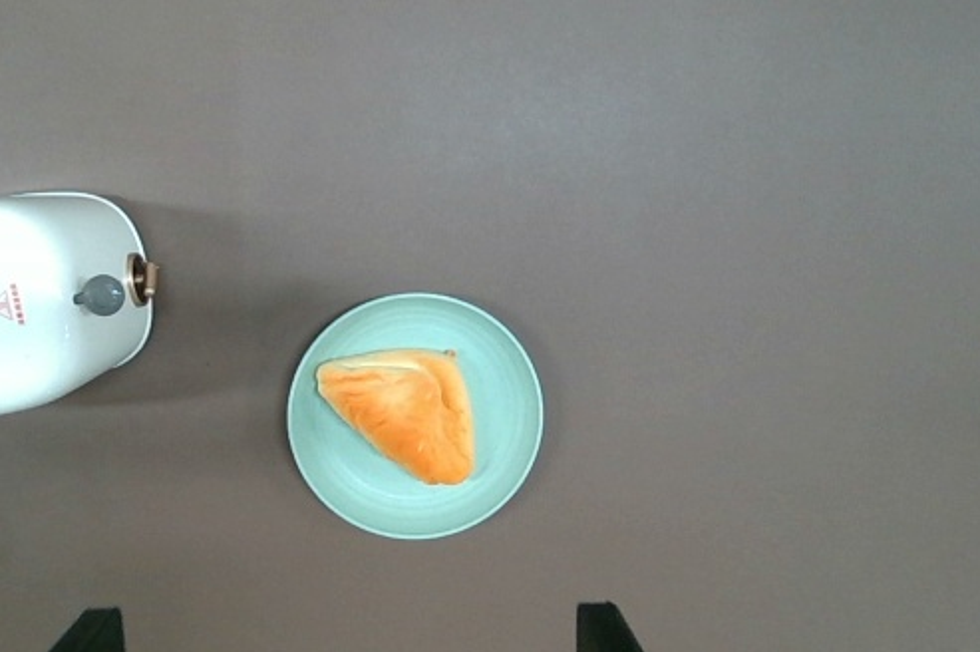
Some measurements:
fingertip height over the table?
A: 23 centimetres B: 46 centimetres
B: 46 centimetres
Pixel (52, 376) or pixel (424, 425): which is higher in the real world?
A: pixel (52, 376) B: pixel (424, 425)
A: pixel (52, 376)
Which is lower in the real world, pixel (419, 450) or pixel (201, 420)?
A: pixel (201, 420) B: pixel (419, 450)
A: pixel (201, 420)
